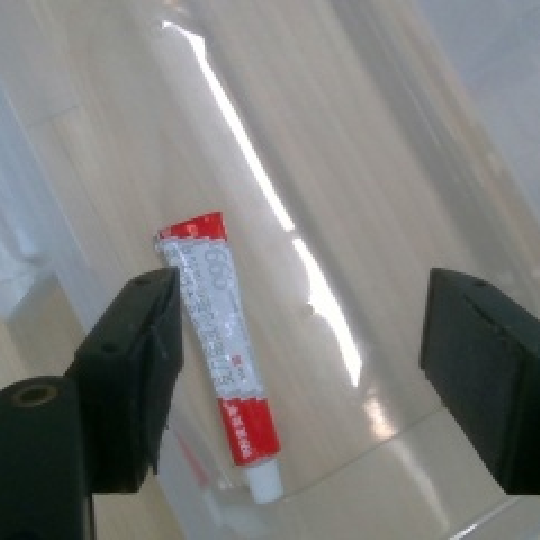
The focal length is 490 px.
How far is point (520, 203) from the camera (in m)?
0.252
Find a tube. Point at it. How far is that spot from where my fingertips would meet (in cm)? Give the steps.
Where the fingertips would meet: at (296, 298), depth: about 11.2 cm
Tube: at (190, 241), depth: about 22.0 cm
Ahead = object depth - fingertip depth = 22.0 - 11.2 = 10.8 cm
Right of the fingertips: about -3.9 cm
Down from the fingertips: about -1.9 cm
Distance = sqrt(ahead^2 + right^2 + down^2) = sqrt(10.8^2 + (-3.9)^2 + (-1.9)^2) = 11.6 cm
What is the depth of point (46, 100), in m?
0.237
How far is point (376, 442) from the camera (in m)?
0.231
